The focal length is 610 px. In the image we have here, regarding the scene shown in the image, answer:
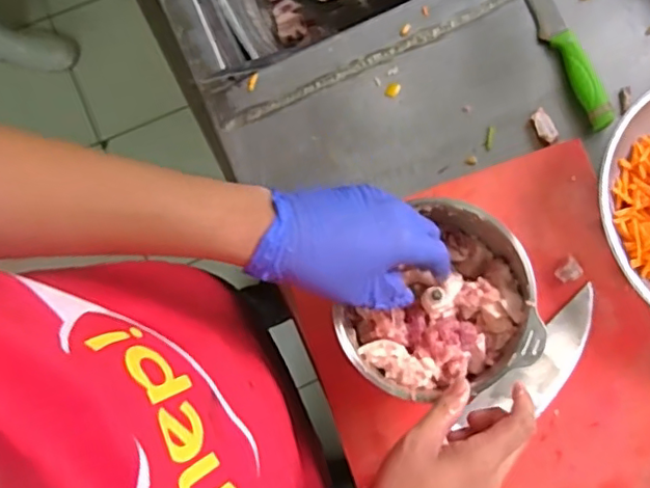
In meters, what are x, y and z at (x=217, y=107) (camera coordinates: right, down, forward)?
(-0.116, -0.154, 0.719)

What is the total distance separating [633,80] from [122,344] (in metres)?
0.583

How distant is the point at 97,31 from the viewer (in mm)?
1783

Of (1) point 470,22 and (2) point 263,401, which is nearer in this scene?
(2) point 263,401

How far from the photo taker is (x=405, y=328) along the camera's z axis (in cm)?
54.5

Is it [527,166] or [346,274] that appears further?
[527,166]

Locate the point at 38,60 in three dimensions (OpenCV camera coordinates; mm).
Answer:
(-714, -469, 1703)

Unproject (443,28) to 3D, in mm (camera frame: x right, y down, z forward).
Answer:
(140, -251, 699)

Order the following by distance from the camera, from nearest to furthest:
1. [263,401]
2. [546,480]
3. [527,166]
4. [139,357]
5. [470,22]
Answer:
[139,357] < [263,401] < [546,480] < [527,166] < [470,22]

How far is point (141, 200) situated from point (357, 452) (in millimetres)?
325

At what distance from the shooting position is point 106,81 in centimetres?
180.7

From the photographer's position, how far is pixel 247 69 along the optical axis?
0.729 meters

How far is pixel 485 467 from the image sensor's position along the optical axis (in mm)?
436

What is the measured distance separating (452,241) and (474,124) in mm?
174

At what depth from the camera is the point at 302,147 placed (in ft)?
2.326

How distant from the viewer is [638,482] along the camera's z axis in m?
0.548

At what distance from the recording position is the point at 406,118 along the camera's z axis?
0.693m

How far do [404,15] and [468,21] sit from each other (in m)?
0.075

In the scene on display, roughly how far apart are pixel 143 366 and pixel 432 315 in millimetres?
270

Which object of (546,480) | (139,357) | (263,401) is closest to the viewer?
(139,357)

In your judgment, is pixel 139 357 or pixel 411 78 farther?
pixel 411 78

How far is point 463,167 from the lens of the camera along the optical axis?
26.27 inches

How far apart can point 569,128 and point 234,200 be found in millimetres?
410
